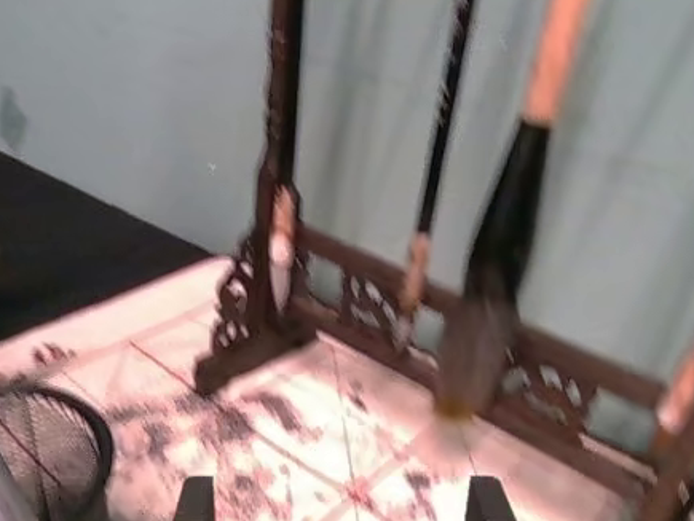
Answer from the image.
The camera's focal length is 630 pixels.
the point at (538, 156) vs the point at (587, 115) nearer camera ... the point at (538, 156)
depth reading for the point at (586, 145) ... 36.2 cm
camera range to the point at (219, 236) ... 56.4 cm
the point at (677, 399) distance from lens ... 24.0 cm
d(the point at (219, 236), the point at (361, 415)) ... 24.9 cm
